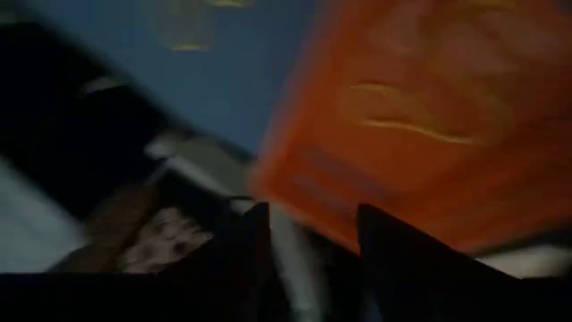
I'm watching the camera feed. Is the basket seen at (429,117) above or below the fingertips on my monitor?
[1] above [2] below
[1]
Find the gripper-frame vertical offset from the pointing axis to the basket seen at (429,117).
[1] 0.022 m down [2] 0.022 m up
[2]
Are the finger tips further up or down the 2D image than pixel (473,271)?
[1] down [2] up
[2]
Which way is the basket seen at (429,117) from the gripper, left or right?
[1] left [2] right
[2]
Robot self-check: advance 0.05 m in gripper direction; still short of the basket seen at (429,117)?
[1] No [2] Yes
[2]
